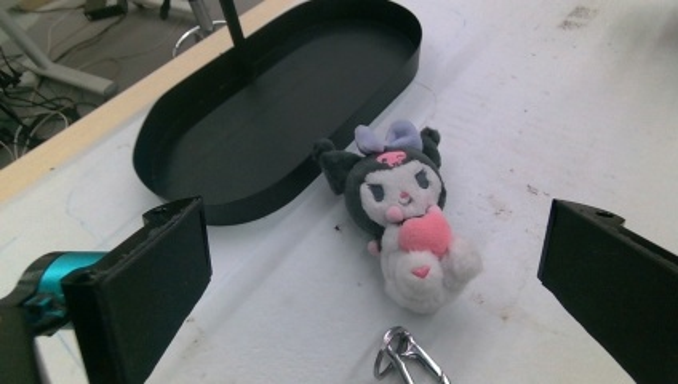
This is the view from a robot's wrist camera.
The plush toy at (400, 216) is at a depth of 195 millimeters.
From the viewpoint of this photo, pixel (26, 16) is 1799 millimeters away.
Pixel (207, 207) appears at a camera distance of 236 millimeters.
